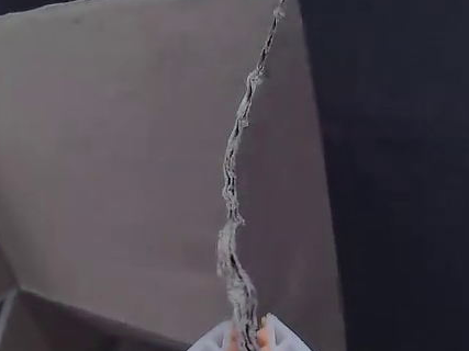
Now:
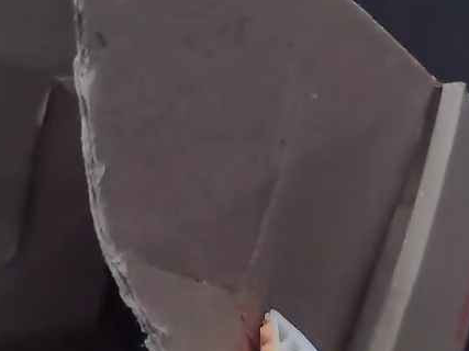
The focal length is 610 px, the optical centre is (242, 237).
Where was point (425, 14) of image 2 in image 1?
[363, 197]
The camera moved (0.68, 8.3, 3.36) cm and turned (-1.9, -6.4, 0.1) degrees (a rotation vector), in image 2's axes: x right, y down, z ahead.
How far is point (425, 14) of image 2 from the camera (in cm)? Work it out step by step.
In image 1: (363, 197)
Lens distortion: too large to triangulate
Depth by eye ~ 28.0 cm
